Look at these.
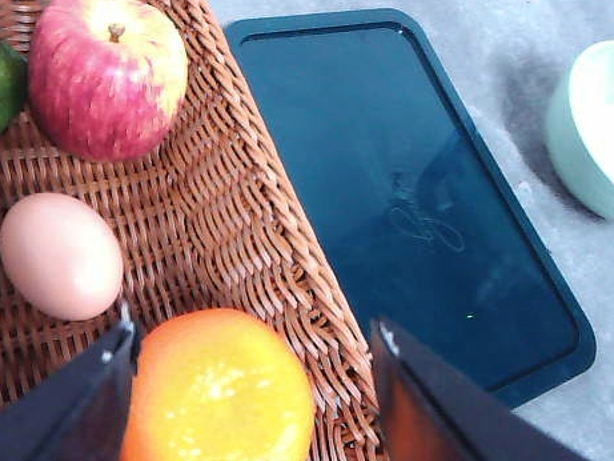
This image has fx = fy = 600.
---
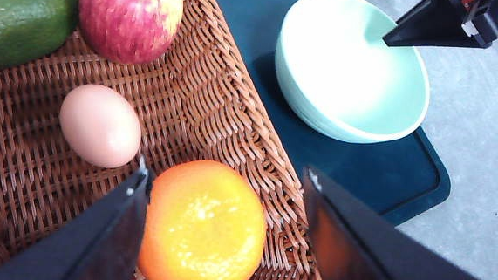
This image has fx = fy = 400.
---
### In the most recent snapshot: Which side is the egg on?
left

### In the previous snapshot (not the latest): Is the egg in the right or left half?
left

